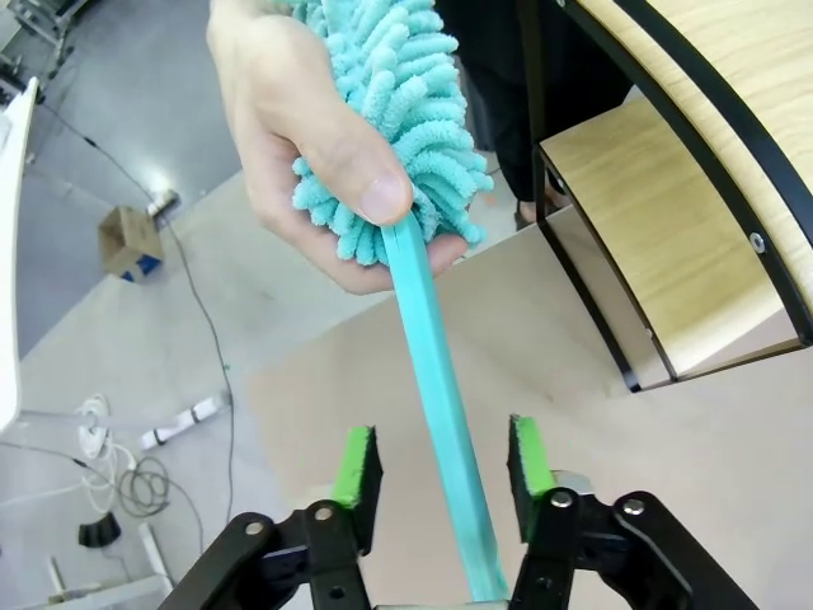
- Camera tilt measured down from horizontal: 69 deg
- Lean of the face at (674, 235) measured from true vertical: 90 deg
